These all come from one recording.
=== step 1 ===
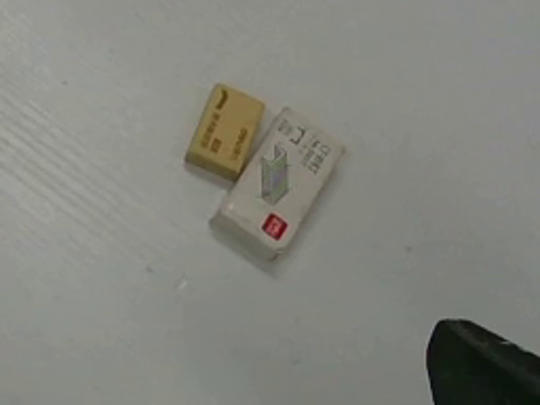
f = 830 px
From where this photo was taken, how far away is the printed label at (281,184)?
Looks like 12.6 in.
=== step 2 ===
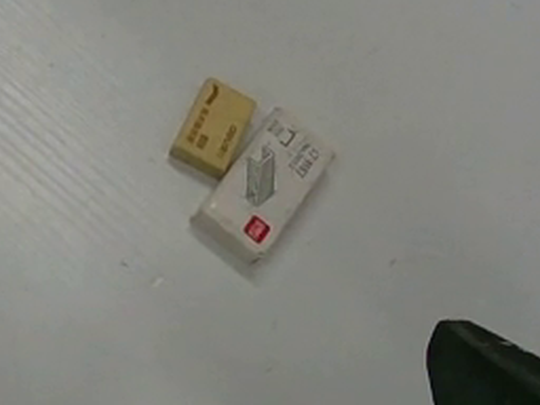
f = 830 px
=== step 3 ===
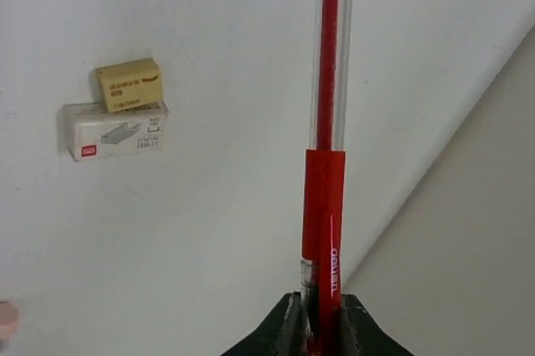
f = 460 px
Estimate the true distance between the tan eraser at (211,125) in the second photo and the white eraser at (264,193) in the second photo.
I'd say 1.3 in.
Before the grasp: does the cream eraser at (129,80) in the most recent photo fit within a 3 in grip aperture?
Yes.
